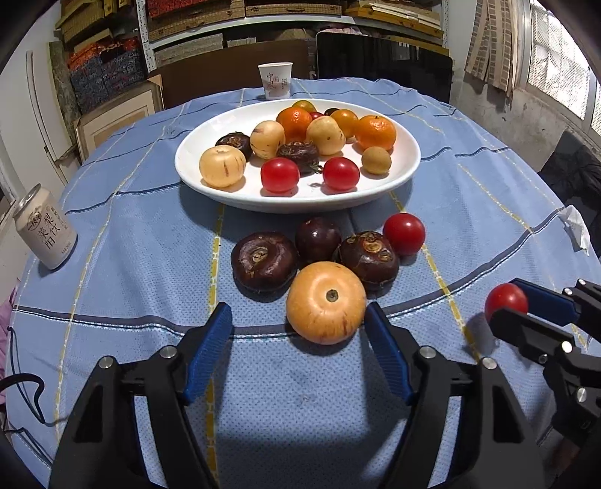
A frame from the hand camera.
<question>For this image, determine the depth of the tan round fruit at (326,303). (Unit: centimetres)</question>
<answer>approx. 10.8 cm</answer>
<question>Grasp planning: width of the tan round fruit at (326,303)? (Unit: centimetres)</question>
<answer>approx. 4.0 cm</answer>
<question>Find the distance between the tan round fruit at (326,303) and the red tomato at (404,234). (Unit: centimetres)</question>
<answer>approx. 7.5 cm</answer>
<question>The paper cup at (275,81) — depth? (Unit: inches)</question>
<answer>approx. 14.9 in</answer>
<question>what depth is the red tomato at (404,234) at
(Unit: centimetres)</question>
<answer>approx. 14.1 cm</answer>
